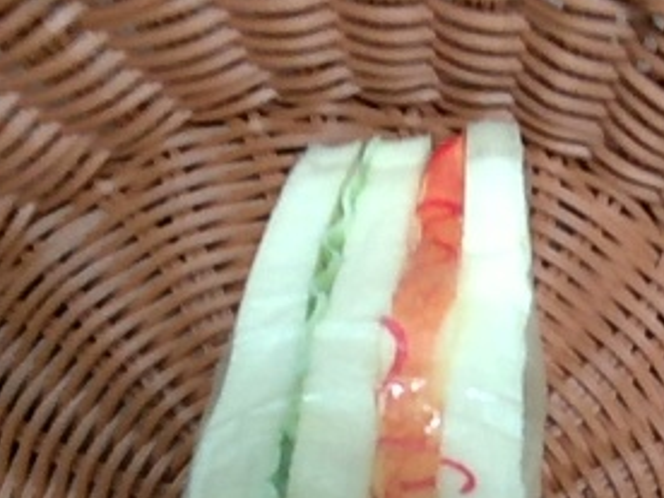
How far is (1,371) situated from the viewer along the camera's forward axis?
8.79 inches

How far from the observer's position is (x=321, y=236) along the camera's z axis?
0.578ft

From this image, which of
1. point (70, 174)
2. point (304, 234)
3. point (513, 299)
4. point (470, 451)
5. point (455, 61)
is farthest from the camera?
point (70, 174)

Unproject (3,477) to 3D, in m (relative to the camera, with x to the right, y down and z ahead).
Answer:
(-0.075, 0.053, 0.222)

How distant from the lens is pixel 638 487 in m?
0.203

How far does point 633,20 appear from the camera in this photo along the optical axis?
0.581 ft

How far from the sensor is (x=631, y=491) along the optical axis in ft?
0.668

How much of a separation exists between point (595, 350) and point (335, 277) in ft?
0.243

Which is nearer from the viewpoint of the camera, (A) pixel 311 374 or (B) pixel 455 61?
(A) pixel 311 374

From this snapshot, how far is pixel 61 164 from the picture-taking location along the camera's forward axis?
0.714 feet

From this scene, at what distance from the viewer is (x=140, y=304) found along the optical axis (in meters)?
0.219

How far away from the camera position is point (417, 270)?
163 mm

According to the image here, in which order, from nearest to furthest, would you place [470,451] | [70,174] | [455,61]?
[470,451] → [455,61] → [70,174]

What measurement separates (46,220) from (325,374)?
4.05 inches

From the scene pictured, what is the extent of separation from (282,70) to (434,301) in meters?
0.076

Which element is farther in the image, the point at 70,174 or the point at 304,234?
the point at 70,174

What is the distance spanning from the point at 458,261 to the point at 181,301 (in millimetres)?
78

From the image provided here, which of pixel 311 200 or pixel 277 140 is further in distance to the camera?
pixel 277 140

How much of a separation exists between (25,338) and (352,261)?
0.304 ft

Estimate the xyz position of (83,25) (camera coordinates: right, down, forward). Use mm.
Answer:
(-46, -42, 194)

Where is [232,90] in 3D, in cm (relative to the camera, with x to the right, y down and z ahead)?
(-2.1, -3.3, 21.3)

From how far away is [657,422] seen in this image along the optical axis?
0.203 m

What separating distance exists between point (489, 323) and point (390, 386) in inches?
0.82
